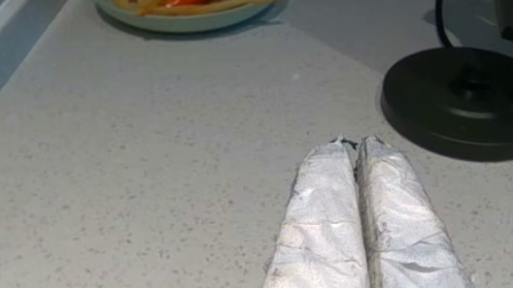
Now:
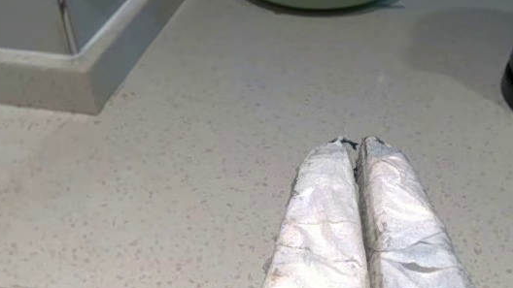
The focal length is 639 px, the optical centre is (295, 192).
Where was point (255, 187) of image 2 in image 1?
[117, 246]
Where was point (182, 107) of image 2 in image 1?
[37, 157]
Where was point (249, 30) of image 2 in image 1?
[115, 61]
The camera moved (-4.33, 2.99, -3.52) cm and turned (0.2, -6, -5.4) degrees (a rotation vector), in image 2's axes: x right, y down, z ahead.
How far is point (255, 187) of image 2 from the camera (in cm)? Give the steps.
In image 1: (117, 246)
Lens distortion: small
Without the rotation = (117, 246) rotated by (-0.2, 6, 5.4) degrees = (183, 233)
Disparity in x = 183 - 255 = -72 px
Pixels from centre = 183 - 295 = -112 px
Depth = (focal length * move right - pixels from centre * move ahead) / disparity = (639 * (-4.33) - (-112) * (-3.52)) / (-72) = (-2766.87 - 394.24) / (-72) = -3161.11 / (-72) = 43.9 cm
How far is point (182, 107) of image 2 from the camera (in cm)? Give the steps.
In image 1: (37, 157)
Lens distortion: small
Without the rotation = (37, 157) rotated by (-0.2, 6, 5.4) degrees = (116, 140)
Disparity in x = 116 - 182 = -66 px
Pixels from centre = 116 - 295 = -179 px
Depth = (focal length * move right - pixels from centre * move ahead) / disparity = (639 * (-4.33) - (-179) * (-3.52)) / (-66) = (-2766.87 - 630.08) / (-66) = -3396.95 / (-66) = 51.5 cm
